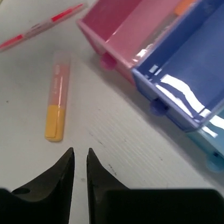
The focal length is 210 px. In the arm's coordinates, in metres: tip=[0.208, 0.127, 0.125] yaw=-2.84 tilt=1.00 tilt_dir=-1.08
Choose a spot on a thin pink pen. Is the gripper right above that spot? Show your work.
Thin pink pen: at (41, 27)
Spot straight below the gripper: (109, 150)
Offset right in the picture ≈ -0.095 m
Offset up in the picture ≈ 0.170 m
Picture right, in the arm's axes = (cos(yaw), sin(yaw)) = (cos(-2.84), sin(-2.84)) = (-0.955, -0.297)
Picture up, in the arm's axes = (-sin(yaw), cos(yaw)) = (0.297, -0.955)
Move = offset right × picture right + offset up × picture up = -0.095 × (-0.955, -0.297) + 0.170 × (0.297, -0.955) = (0.141, -0.134) m
New position = tip + move = (0.208, 0.127) + (0.141, -0.134) = (0.349, -0.007) m
Distance to move = √(0.141² + (-0.134)²) = 0.195 m
Lined up (within 0.02 m)? 0.195 ≥ 0.02, so no
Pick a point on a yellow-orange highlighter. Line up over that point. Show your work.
Yellow-orange highlighter: at (57, 97)
Spot straight below the gripper: (109, 150)
Offset right in the picture ≈ -0.065 m
Offset up in the picture ≈ 0.068 m
Picture right, in the arm's axes = (cos(yaw), sin(yaw)) = (cos(-2.84), sin(-2.84)) = (-0.955, -0.297)
Picture up, in the arm's axes = (-sin(yaw), cos(yaw)) = (0.297, -0.955)
Move = offset right × picture right + offset up × picture up = -0.065 × (-0.955, -0.297) + 0.068 × (0.297, -0.955) = (0.082, -0.046) m
New position = tip + move = (0.208, 0.127) + (0.082, -0.046) = (0.290, 0.081) m
Distance to move = √(0.082² + (-0.046)²) = 0.094 m
Lined up to begin with (within 0.02 m)? 0.094 ≥ 0.02, so no
